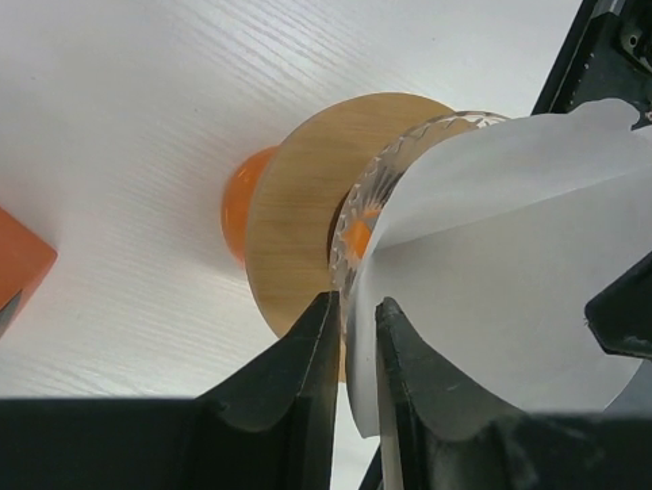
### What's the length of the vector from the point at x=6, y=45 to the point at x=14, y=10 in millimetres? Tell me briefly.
My estimate is 18 mm.

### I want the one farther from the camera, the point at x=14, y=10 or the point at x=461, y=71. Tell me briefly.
Farther: the point at x=461, y=71

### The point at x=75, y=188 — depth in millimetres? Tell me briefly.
I'd say 297 mm.

